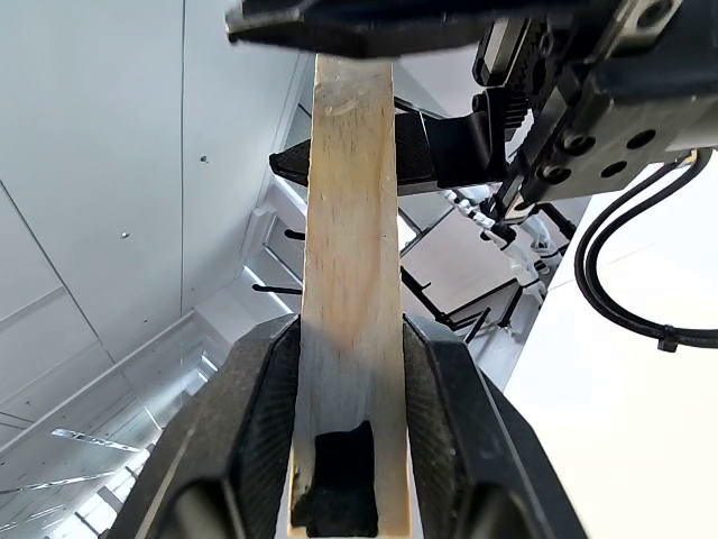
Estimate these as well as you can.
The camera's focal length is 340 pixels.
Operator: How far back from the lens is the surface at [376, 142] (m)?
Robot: 0.12 m
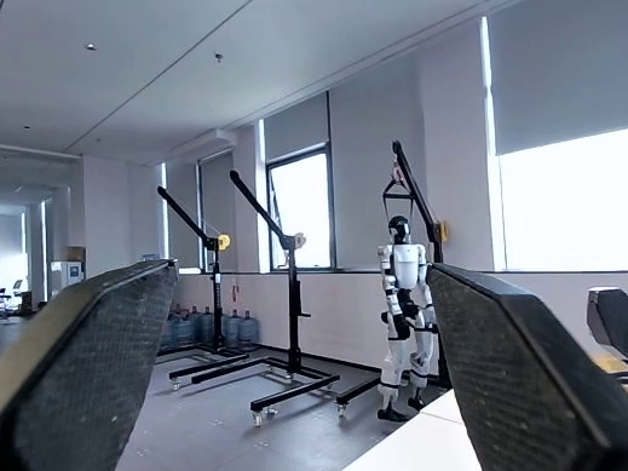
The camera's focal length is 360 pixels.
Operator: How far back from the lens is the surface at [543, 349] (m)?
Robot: 0.06 m
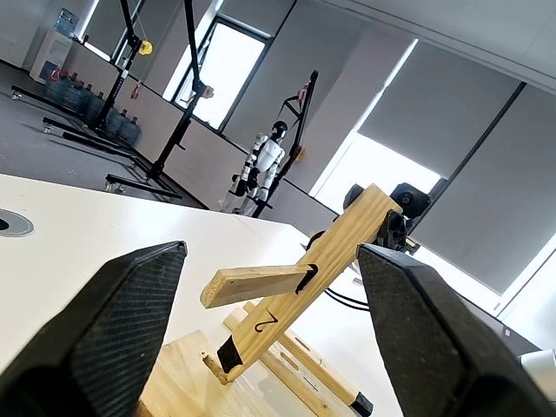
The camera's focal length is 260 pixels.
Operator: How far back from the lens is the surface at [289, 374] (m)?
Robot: 0.33 m
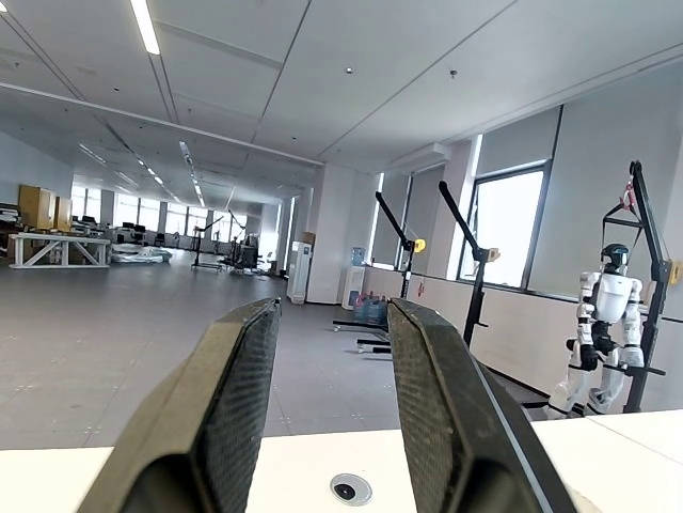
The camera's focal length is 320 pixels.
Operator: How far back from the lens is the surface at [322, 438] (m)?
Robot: 0.51 m
